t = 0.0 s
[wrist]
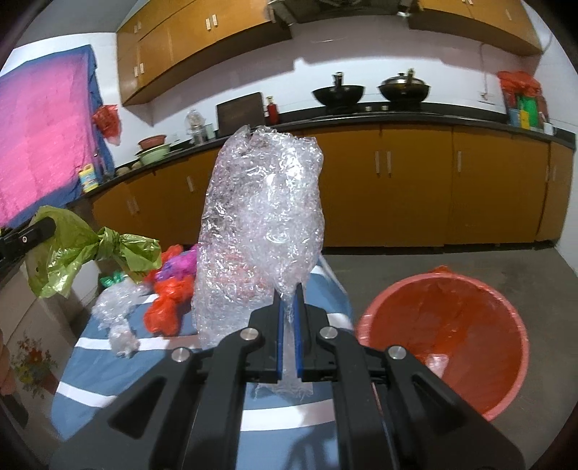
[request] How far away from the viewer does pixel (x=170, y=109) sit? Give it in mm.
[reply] 1707
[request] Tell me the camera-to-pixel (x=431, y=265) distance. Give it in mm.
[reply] 1024
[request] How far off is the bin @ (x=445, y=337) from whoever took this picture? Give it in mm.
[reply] 331
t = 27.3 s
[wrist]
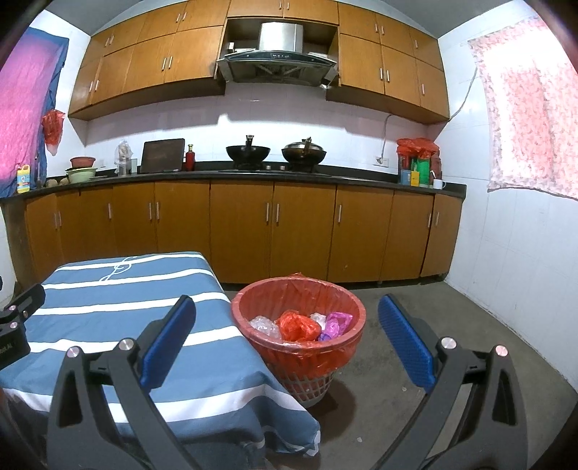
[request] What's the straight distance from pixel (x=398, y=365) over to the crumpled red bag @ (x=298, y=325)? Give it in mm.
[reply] 760
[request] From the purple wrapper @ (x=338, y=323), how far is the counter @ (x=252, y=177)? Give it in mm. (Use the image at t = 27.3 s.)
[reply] 999
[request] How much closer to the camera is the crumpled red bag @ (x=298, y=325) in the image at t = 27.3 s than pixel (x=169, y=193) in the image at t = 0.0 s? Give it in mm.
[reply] 1051
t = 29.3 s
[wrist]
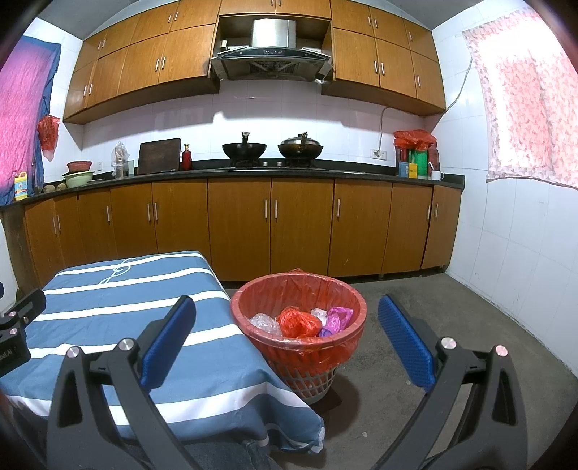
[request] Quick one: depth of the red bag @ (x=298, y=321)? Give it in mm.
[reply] 398
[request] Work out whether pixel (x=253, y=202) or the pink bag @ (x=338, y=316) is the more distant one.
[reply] pixel (x=253, y=202)
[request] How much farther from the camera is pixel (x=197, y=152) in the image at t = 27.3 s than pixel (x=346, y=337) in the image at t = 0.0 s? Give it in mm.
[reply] 1603
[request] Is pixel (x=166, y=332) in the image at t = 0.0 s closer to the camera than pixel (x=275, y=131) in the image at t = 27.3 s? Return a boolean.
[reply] True
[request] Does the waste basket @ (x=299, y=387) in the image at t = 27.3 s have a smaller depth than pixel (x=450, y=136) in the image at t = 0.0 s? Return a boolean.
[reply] True
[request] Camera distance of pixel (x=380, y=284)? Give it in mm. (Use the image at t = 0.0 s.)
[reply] 1014
